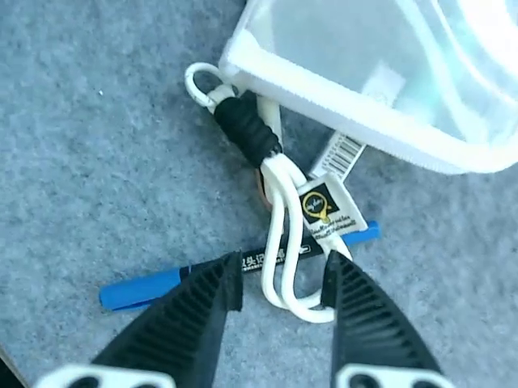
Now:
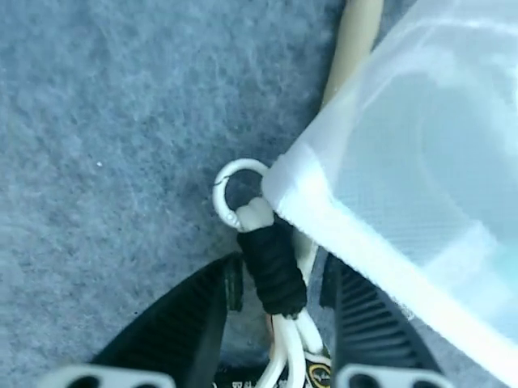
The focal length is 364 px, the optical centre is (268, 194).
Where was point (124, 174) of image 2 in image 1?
[120, 98]
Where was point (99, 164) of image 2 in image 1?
[101, 93]
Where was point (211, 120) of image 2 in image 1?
[176, 44]
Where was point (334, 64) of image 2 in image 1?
out of view
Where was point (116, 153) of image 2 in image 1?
[113, 84]
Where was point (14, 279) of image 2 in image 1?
[43, 210]
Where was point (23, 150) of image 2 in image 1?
[46, 94]
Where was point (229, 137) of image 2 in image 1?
[191, 54]
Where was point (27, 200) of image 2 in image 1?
[51, 134]
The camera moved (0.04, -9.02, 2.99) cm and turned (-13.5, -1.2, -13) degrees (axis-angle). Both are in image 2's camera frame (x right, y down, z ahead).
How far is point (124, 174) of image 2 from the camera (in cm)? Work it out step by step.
Same point in image 1: (120, 98)
Lens distortion: small
Corrected for the turn = (120, 98) rotated by (13.5, 1.2, 13) degrees = (151, -35)
Disparity in y = -35 − 174 = -209 px
Pixels from centre = -35 − 194 = -229 px
Depth = (focal length × move down − pixels from centre × move ahead) ÷ disparity = (364 × (-9.02) − (-229) × 2.99) ÷ (-209) = (-3283.28 − (-684.71)) ÷ (-209) = -2598.57 ÷ (-209) = 12.4 cm
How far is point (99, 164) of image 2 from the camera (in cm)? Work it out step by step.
Same point in image 1: (101, 93)
Lens distortion: small
Corrected for the turn = (101, 93) rotated by (13.5, 1.2, 13) degrees = (132, -45)
Disparity in y = -45 − 164 = -209 px
Pixels from centre = -45 − 194 = -239 px
Depth = (focal length × move down − pixels from centre × move ahead) ÷ disparity = (364 × (-9.02) − (-239) × 2.99) ÷ (-209) = (-3283.28 − (-714.61)) ÷ (-209) = -2568.67 ÷ (-209) = 12.3 cm
